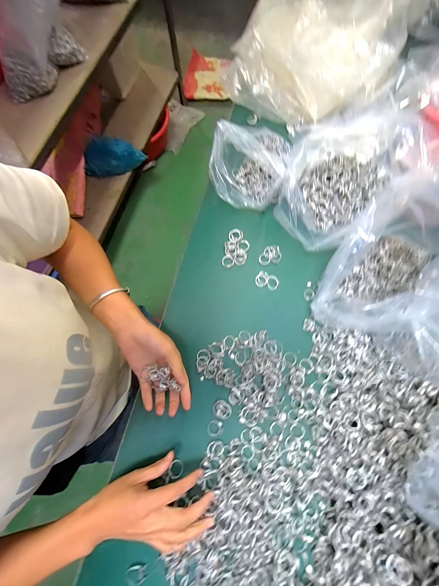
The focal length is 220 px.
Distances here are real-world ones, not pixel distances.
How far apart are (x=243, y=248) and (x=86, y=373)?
316mm

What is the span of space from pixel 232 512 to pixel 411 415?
0.901ft

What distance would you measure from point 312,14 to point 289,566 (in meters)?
1.12

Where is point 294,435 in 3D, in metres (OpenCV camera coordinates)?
(0.117, 0.222, 0.337)

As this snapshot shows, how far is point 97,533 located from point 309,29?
41.38 inches

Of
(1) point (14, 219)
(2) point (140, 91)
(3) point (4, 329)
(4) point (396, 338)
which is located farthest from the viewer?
(2) point (140, 91)

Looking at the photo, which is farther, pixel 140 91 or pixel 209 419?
pixel 140 91

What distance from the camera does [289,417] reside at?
34.4 centimetres

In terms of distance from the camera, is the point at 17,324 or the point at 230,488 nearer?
the point at 17,324

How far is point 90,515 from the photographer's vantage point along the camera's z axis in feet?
0.85

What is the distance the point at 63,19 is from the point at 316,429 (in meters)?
1.48

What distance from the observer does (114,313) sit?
30.3cm

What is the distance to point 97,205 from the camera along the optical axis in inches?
41.34

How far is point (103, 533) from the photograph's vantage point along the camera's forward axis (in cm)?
25.6

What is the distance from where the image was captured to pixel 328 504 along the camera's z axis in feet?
1.02

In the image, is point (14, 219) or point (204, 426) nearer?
point (14, 219)

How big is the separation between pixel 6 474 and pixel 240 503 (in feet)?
0.91

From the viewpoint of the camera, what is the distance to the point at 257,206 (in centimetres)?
43.6

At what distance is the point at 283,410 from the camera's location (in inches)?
13.65

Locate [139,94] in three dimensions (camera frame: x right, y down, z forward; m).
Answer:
(-0.431, -1.070, 1.191)

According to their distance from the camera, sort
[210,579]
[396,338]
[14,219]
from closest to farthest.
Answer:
[14,219] → [210,579] → [396,338]

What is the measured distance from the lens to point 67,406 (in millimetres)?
219

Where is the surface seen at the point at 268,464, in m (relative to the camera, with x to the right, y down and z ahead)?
(0.071, 0.250, 0.316)
